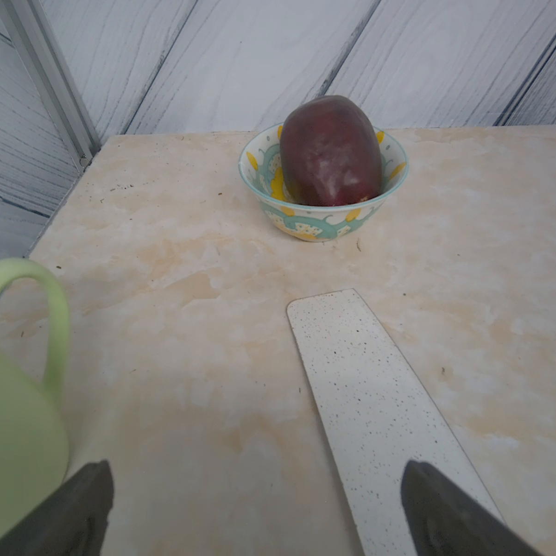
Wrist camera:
**To move the handle @ (x=0, y=273) farther from the frame's centre, would a right or left pan of the camera help?**
right

**The handle @ (x=0, y=273) would fall on which page of a book spread, left or right, if the image is printed mirrored?**
right

